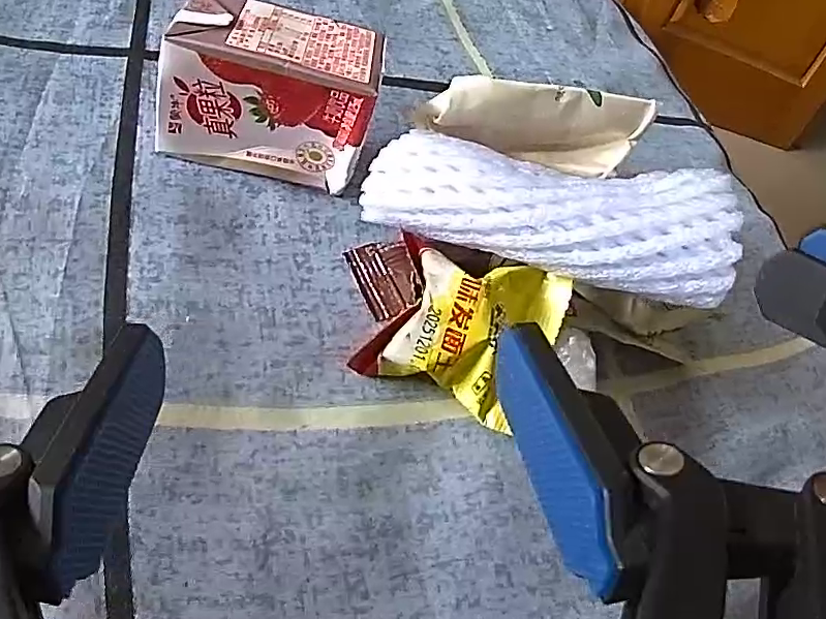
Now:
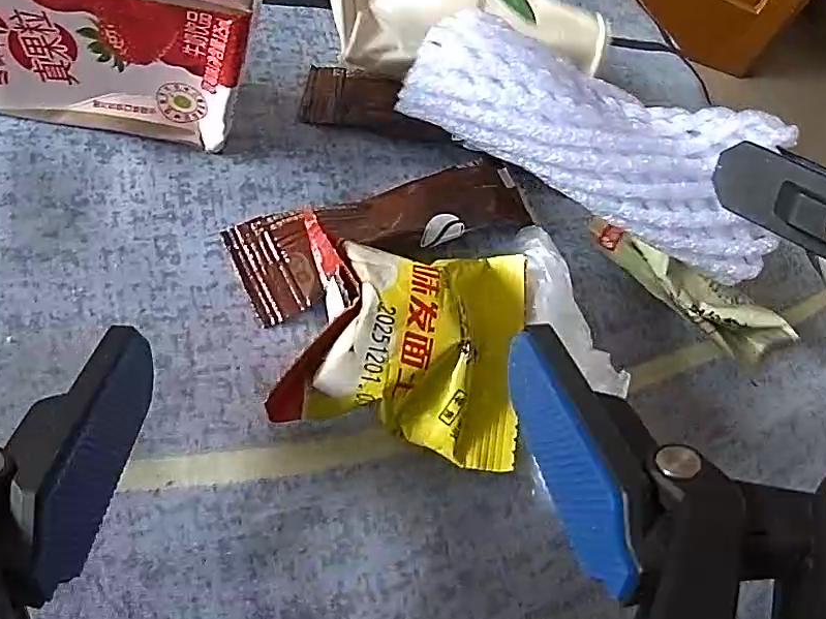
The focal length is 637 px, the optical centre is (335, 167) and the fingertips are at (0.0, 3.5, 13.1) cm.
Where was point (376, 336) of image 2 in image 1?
[424, 329]
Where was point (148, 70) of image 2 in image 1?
[293, 131]
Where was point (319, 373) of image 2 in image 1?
[386, 353]
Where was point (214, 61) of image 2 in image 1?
[345, 127]
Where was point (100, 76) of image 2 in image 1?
[255, 133]
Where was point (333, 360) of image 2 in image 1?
[396, 344]
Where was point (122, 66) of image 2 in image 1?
[274, 127]
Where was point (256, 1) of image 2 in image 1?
[379, 85]
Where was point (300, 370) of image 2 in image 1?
[370, 351]
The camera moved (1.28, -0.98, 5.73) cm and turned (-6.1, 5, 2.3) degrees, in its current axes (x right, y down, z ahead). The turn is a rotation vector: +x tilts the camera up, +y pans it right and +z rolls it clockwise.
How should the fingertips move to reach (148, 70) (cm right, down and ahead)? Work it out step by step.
Same point in image 1: (293, 131)
Lens distortion: too large to triangulate
Estimated depth: about 14.7 cm
Right of the camera: about -4.5 cm
Down from the camera: about -2.3 cm
Offset = (right, down, depth) - fingertips = (-4.5, -2.3, 14.7) - (0.0, 3.5, 13.1) = (-4.5, -5.8, 1.6) cm
Between the fingers? no
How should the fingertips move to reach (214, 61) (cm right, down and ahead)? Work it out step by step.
Same point in image 1: (345, 127)
Lens distortion: small
With the camera's turn undone = (345, 127) rotated by (6.1, -5, -2.3) degrees = (286, 59)
Shift in x = 286 - 214 = 72 px
Pixels from centre = 286 - 335 = -49 px
Depth = (focal length * move right - pixels from centre * move ahead) / shift = (637 * 1.28 - (-49) * 5.73) / 72 = (815.36 - (-280.77)) / 72 = 1096.13 / 72 = 15.2 cm
Right of the camera = (x - centre x) * depth / focal length = (214 - 335) * 15.2 / 637 = -2.9 cm
Down from the camera = (y - centre y) * depth / focal length = (61 - 167) * 15.2 / 637 = -2.5 cm
Offset = (right, down, depth) - fingertips = (-2.9, -2.5, 15.2) - (0.0, 3.5, 13.1) = (-2.9, -6.0, 2.1) cm
Between the fingers? no
